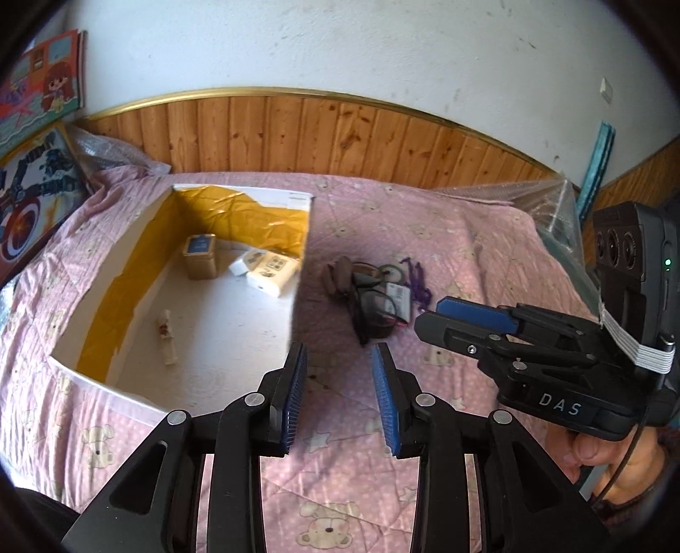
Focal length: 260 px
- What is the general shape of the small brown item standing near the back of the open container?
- Box-shaped, roughly a cube
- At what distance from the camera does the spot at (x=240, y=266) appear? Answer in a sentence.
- From the look of it, the spot at (x=240, y=266) is 14.0 in from the camera.
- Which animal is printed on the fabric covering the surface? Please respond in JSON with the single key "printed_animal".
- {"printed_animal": "bear"}
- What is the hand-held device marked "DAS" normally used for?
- Gripping and picking up objects
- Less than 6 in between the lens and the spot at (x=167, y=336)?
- No
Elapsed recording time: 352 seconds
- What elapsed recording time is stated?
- 352 seconds
